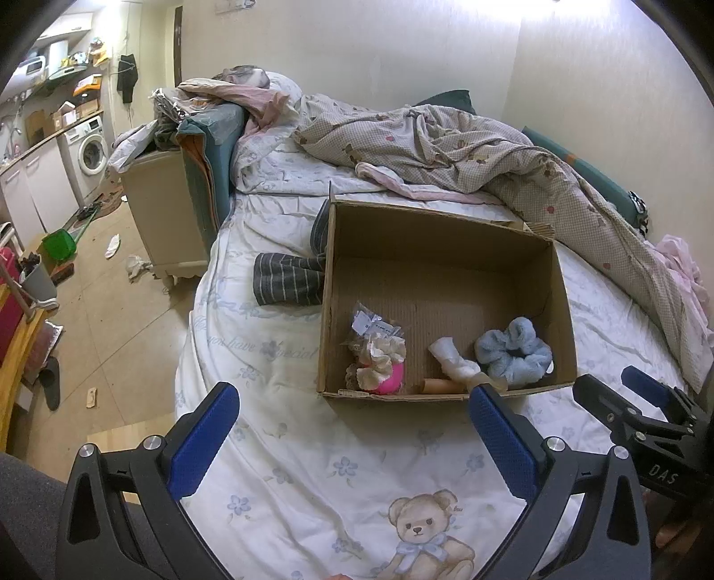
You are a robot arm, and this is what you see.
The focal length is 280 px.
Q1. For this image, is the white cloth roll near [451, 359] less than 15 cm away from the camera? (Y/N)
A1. N

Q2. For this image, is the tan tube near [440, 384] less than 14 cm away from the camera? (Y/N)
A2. N

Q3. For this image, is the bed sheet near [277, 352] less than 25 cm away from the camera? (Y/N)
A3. N

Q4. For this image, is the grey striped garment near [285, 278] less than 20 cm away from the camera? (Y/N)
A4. N

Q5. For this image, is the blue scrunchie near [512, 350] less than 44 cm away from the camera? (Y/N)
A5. Y

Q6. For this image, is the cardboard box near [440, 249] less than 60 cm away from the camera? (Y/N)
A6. Y

